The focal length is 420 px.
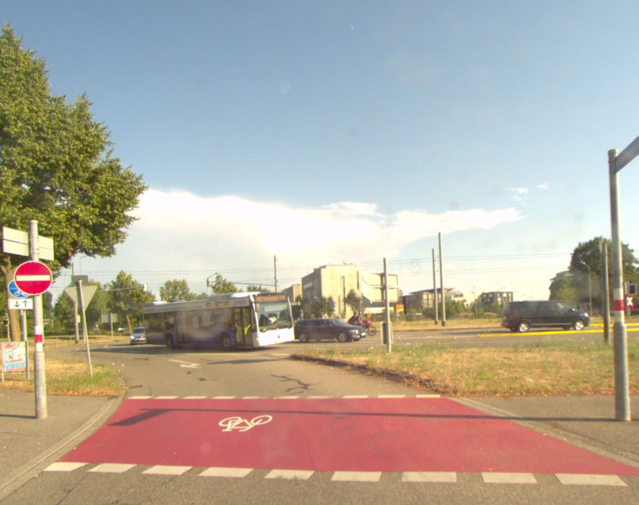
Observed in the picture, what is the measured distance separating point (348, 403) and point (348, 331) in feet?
50.7

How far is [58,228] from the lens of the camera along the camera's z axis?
14310 millimetres

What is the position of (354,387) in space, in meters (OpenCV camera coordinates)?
(0.85, 3.24, 9.70)

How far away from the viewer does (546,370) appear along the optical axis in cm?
852

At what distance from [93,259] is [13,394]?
821 cm

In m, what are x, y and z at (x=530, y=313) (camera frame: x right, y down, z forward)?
(13.00, 3.70, 24.55)

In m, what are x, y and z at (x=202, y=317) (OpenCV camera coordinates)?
(-6.31, 3.67, 23.77)

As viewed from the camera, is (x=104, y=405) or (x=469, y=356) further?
(x=469, y=356)

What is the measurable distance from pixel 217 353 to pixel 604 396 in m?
18.9

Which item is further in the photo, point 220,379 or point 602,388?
point 220,379

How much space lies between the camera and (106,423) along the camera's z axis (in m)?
7.65

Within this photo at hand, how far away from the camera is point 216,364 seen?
665 inches

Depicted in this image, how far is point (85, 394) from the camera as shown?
10527mm

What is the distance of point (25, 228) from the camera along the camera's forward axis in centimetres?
1425

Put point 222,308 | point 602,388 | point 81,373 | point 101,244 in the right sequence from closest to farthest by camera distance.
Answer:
1. point 602,388
2. point 81,373
3. point 101,244
4. point 222,308

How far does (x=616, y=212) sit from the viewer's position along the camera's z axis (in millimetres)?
5185

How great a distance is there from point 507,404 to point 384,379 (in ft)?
12.2

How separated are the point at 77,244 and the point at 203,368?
19.3 feet

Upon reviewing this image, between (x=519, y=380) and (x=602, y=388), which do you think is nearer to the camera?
(x=602, y=388)

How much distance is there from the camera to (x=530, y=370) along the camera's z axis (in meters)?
9.59

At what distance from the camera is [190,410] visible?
8.09m

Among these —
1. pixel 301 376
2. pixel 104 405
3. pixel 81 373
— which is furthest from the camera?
pixel 81 373

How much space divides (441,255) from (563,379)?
3122cm
